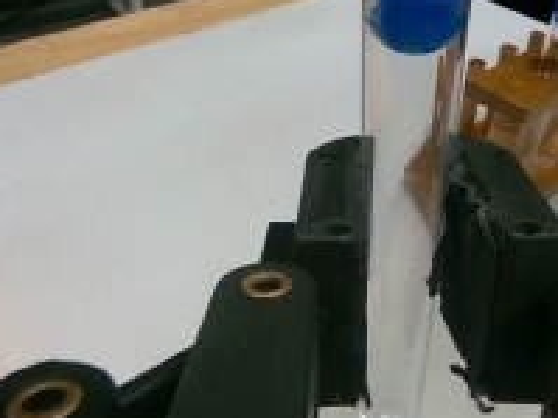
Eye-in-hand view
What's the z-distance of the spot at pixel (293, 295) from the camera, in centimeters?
7.2 centimeters or so.
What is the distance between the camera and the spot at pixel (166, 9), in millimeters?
The depth is 577 millimeters.
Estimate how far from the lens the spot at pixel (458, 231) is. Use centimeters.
Approximately 8.6 centimeters.
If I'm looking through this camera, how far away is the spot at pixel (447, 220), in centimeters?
Approximately 9.0 centimeters.
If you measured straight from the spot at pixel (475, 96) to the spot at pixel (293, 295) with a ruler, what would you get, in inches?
Best guess: 9.2 inches.
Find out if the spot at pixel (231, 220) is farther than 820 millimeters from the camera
no
